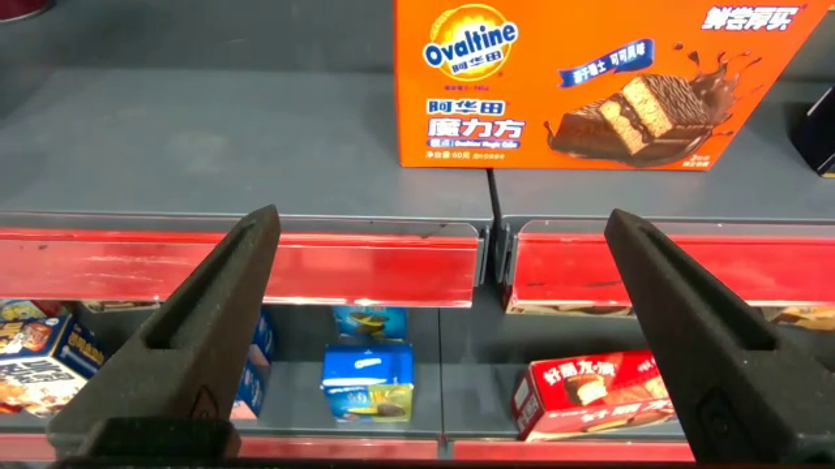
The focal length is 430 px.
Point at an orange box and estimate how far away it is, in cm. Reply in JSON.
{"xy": [587, 85], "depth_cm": 19.9}
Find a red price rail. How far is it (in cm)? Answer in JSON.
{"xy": [365, 261], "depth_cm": 22.1}
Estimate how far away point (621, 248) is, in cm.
11.7
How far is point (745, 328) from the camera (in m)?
0.08
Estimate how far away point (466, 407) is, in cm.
56.5
